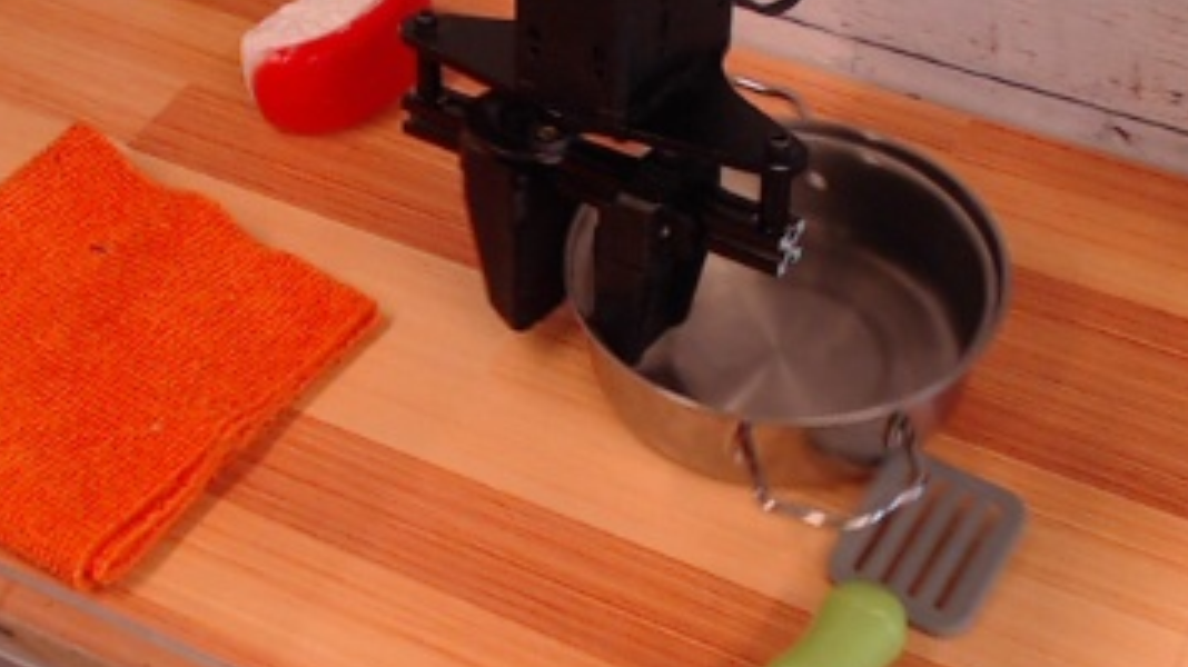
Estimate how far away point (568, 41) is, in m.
0.422
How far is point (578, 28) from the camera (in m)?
0.419
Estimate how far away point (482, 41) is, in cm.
45.4
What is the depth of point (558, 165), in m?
0.452
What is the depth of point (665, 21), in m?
0.425
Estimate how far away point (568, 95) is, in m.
0.430
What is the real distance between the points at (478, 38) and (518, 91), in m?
0.023
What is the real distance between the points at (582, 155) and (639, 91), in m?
0.028
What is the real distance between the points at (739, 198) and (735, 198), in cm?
0.1
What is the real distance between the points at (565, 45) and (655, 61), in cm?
2.0
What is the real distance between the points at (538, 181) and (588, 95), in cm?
3.7
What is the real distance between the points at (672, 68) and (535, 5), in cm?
3.4
